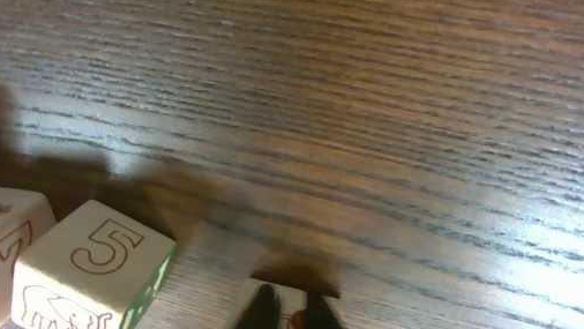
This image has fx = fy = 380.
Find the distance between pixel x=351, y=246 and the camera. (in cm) Approximately 10.6 cm.
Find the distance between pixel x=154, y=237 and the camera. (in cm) Approximately 11.6 cm.
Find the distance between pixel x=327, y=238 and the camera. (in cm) Approximately 10.7 cm.
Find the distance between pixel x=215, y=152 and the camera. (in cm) Approximately 10.2 cm.
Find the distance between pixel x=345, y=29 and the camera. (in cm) Approximately 8.1 cm.
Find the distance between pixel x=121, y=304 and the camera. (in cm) Approximately 9.6 cm.
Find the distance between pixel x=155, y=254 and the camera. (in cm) Approximately 11.1 cm.
